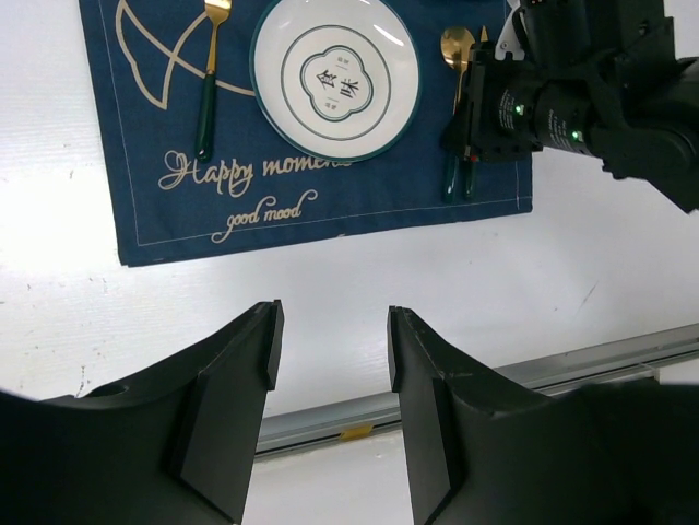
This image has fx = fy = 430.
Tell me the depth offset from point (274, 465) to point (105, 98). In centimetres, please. -7.1 cm
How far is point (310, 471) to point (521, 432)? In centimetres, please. 48.4 cm
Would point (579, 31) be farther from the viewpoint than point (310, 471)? no
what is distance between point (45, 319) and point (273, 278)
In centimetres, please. 21.6 cm
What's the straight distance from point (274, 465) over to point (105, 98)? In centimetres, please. 40.4 cm
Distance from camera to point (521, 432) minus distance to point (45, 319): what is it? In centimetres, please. -35.3 cm
